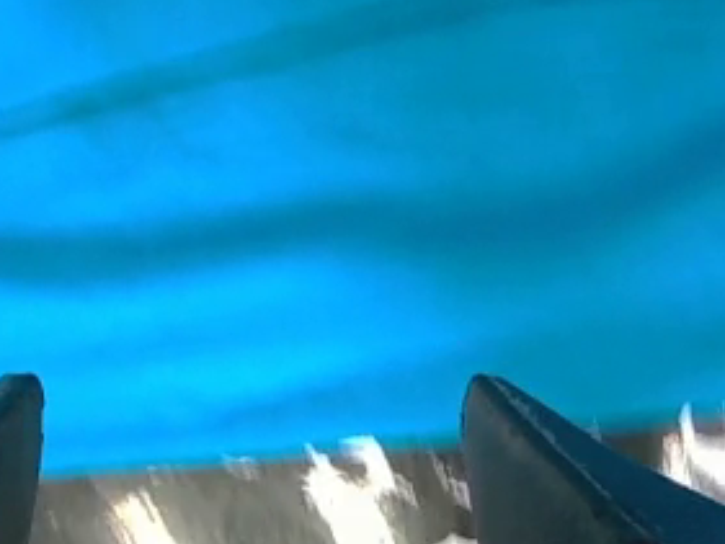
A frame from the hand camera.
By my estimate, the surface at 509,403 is 13.2 cm from the camera.
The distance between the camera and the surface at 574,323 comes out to 22.1 cm.
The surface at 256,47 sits 19.4 cm from the camera.
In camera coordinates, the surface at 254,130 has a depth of 20.4 cm.
